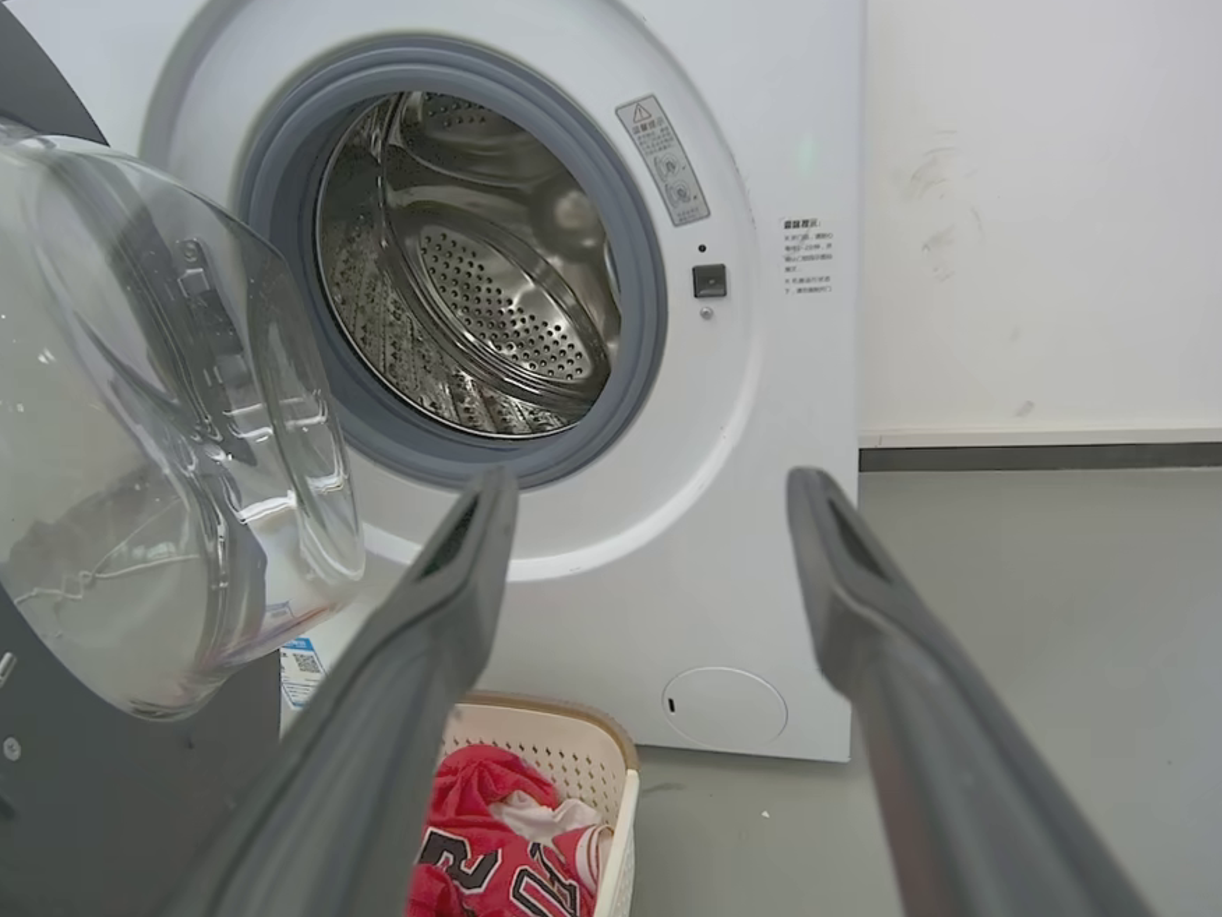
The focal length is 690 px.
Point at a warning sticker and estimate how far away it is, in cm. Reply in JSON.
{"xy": [640, 112], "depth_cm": 42.7}
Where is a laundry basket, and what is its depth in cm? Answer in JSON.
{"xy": [561, 737], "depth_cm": 59.1}
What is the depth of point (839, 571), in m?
0.085
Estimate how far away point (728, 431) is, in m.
0.505
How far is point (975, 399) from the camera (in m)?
1.050
